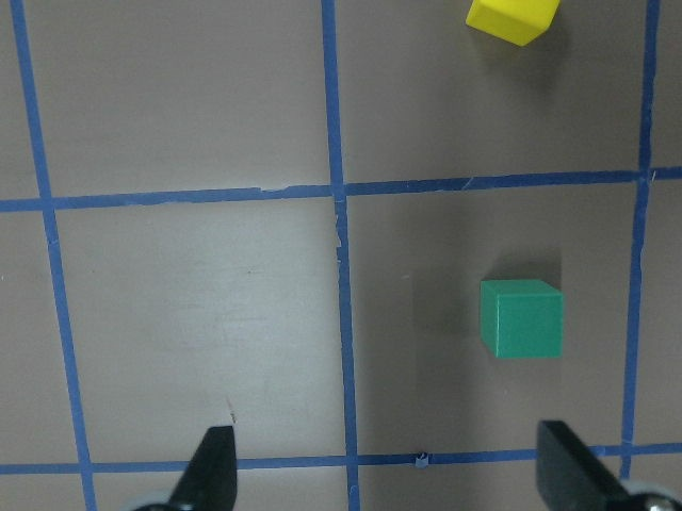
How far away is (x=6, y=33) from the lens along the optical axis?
0.38 m

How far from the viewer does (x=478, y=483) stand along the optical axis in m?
0.44

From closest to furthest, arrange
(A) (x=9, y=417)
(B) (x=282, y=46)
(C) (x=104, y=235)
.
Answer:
(B) (x=282, y=46) → (C) (x=104, y=235) → (A) (x=9, y=417)

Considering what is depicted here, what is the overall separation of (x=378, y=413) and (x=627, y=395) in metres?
0.21

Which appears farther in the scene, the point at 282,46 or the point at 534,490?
the point at 534,490

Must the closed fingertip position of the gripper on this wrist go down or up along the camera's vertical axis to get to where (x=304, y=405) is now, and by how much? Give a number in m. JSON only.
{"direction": "down", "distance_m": 0.072}

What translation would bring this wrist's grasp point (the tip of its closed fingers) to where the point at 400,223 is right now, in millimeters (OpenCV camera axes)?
(33, -86, 242)

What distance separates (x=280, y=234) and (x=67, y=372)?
225 millimetres

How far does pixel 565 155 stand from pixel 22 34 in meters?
0.43

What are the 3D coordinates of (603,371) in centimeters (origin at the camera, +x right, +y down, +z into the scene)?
(22.1, 9.7, 42.1)

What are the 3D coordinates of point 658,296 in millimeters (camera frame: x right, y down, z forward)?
(260, 32, 408)

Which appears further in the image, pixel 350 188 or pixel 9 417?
pixel 9 417

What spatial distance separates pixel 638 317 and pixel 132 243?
0.43 m

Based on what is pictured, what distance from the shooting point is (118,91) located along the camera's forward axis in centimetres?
38.8

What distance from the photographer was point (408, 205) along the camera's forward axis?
39.9 cm

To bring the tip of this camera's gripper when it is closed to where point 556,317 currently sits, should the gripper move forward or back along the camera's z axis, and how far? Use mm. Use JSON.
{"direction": "forward", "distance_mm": 201}

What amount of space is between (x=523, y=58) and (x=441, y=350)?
0.24 metres

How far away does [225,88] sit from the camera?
38.6cm

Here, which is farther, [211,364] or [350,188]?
[211,364]

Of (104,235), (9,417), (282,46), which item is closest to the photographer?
(282,46)

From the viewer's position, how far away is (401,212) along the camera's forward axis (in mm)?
400

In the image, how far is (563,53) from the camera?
376mm

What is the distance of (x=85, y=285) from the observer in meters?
0.42

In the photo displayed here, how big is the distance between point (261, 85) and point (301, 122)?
4.1 centimetres

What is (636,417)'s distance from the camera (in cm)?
42.8

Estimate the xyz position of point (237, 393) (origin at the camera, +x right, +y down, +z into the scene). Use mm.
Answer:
(-93, 119, 431)

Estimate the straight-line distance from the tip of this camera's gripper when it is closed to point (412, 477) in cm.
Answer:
31.8
